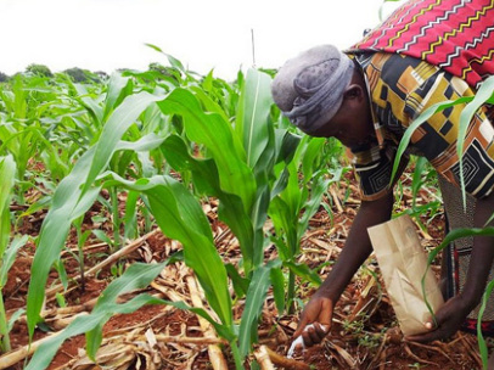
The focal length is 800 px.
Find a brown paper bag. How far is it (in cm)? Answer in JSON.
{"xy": [405, 273], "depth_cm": 241.7}
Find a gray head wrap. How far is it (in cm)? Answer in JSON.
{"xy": [312, 85], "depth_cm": 220.8}
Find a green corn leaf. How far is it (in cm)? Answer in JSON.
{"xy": [77, 197], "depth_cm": 199.6}
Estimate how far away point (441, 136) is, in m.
2.211
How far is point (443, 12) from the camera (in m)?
2.362
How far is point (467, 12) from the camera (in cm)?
234.7
